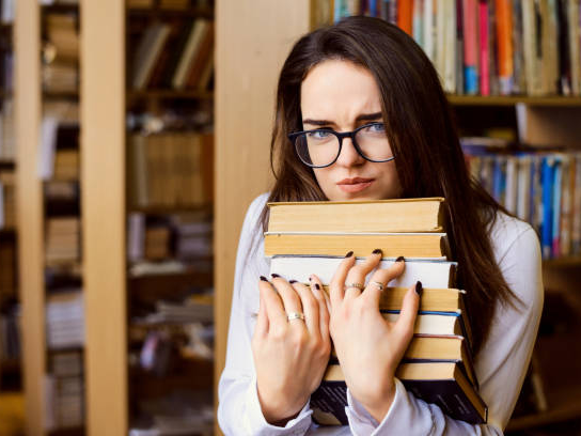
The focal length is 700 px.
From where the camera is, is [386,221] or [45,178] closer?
[386,221]

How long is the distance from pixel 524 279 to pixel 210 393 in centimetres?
198

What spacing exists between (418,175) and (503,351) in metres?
0.32

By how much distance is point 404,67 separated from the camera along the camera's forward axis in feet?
3.68

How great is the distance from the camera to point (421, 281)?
97 cm

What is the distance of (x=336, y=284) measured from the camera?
3.20 ft

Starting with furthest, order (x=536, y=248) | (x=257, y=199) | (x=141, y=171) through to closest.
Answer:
(x=141, y=171)
(x=257, y=199)
(x=536, y=248)

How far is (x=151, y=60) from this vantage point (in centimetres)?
290

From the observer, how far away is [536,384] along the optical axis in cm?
213

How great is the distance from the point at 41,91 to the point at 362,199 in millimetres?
2415

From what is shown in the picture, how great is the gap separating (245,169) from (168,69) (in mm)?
1399

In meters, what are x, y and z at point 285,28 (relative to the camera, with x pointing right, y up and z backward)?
(-0.01, 0.43, -1.56)

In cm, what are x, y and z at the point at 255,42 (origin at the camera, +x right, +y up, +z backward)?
(-8, 41, -164)

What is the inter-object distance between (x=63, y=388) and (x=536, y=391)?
2.18 m

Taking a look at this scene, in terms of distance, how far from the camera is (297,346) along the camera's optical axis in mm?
966

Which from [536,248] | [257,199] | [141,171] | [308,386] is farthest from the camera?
[141,171]

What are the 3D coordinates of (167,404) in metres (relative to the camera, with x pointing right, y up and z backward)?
(-0.48, -0.72, -2.70)

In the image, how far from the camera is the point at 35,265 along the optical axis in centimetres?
325

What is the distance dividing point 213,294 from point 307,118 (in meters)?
1.98

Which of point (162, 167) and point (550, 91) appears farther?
point (162, 167)

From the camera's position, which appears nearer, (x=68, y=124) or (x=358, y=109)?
(x=358, y=109)

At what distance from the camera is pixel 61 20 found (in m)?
3.24

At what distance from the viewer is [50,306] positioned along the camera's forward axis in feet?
10.8
